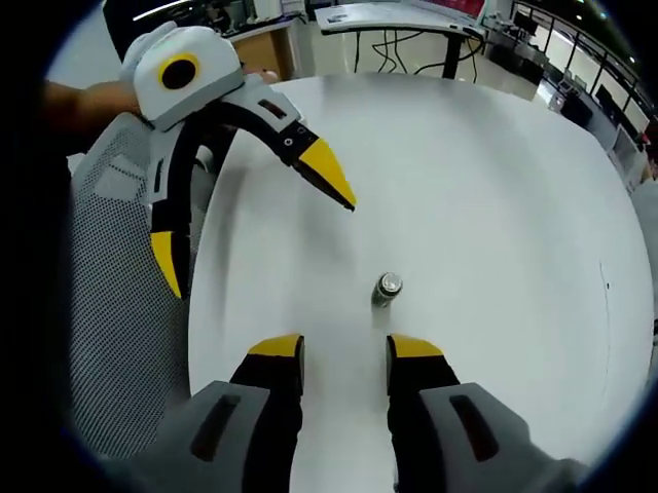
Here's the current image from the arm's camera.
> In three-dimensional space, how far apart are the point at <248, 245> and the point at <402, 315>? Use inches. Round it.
Around 6 inches.
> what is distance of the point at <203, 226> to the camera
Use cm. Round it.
Around 22 centimeters.
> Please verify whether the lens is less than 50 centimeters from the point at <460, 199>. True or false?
True.
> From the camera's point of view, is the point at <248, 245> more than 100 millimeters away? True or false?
True.
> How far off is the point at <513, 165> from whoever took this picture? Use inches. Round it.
Around 9 inches.
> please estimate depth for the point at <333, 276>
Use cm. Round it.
Around 18 centimeters.
